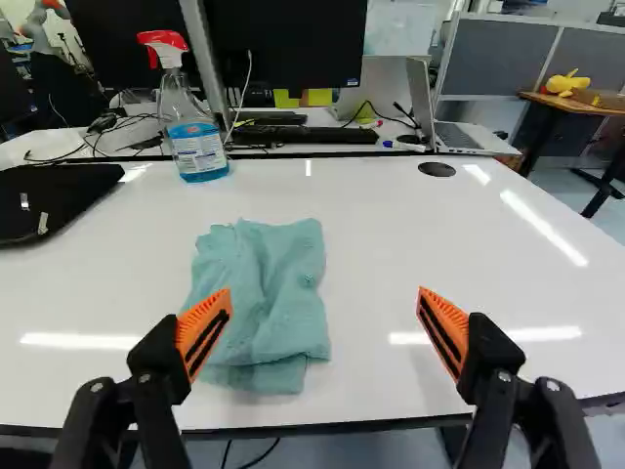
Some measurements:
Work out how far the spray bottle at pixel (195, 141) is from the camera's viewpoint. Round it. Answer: Approx. 19 in
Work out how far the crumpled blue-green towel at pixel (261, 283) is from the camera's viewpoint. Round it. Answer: Approx. 11 in
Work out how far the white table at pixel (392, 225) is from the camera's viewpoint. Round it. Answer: Approx. 16 in
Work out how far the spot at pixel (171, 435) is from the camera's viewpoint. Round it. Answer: Approx. 3 in
